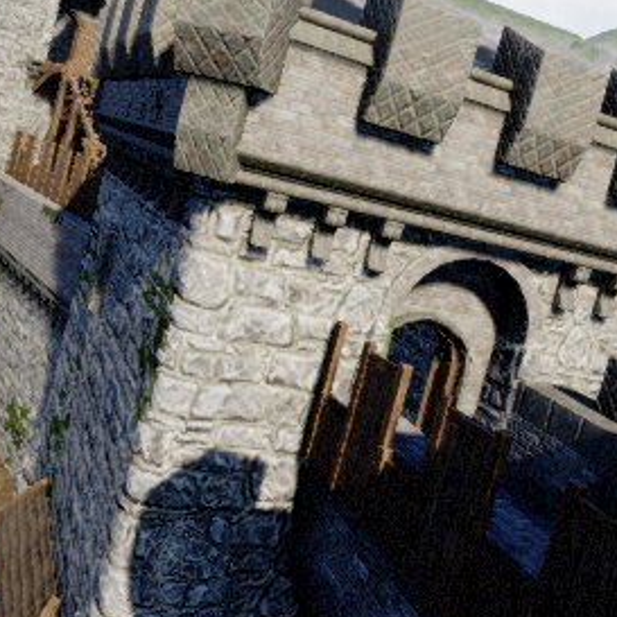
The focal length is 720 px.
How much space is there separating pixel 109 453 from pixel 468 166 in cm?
761

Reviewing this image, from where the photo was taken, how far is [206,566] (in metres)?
11.8

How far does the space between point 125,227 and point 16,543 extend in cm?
724

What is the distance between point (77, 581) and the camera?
13.0m

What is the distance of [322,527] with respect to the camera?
1153cm

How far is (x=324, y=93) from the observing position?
9.93 m

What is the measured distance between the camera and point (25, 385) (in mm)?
27718

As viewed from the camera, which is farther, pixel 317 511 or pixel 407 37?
pixel 317 511

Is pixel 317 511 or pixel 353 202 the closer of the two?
pixel 353 202

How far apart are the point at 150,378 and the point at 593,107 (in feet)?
26.5

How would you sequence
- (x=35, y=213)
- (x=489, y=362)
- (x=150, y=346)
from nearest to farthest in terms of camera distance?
(x=150, y=346) < (x=489, y=362) < (x=35, y=213)

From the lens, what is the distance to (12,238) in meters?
29.3

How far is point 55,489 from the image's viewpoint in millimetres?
16506

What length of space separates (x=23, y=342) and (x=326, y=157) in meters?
21.7

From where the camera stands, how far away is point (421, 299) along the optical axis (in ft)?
42.7

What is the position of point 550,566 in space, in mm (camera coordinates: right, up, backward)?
(2227, -2308, -7142)

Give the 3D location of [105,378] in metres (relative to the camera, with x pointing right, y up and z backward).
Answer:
(-3.87, -1.23, -13.99)

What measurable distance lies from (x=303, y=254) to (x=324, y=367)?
1871mm

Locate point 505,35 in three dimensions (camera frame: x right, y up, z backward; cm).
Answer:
(325, 455, -1147)

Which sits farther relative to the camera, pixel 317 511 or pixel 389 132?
pixel 317 511

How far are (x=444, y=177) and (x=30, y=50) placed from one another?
2703cm

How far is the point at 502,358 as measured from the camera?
1369 centimetres

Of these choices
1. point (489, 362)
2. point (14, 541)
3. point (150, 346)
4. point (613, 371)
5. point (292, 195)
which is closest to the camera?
point (292, 195)
